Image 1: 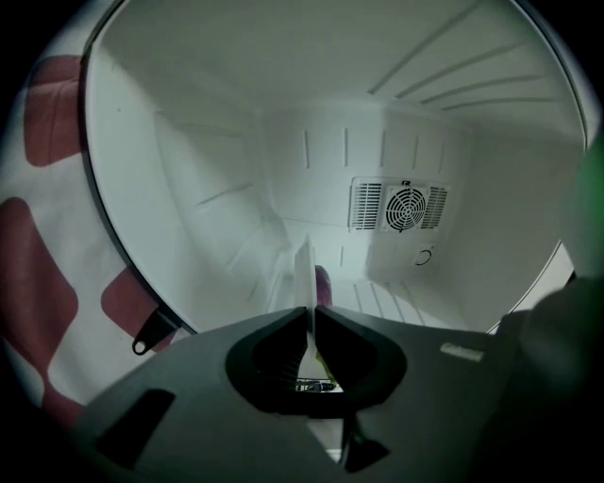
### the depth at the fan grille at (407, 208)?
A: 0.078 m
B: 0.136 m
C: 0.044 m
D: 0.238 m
D

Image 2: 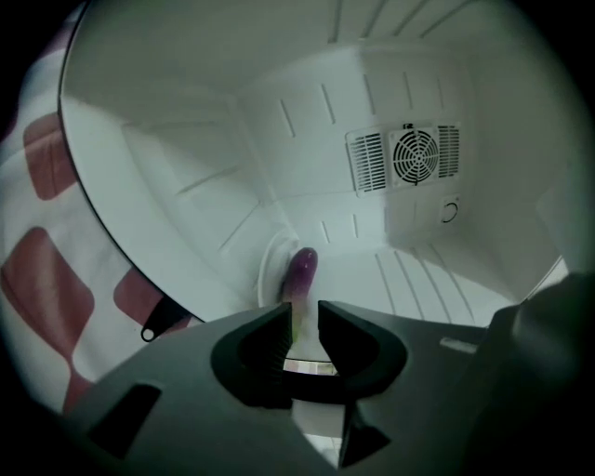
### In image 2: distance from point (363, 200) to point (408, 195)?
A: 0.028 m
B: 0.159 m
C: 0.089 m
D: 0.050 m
C

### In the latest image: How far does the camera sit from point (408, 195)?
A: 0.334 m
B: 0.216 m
B

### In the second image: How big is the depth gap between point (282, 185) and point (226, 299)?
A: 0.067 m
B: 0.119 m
B

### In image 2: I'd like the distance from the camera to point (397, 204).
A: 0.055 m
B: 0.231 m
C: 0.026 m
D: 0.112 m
B

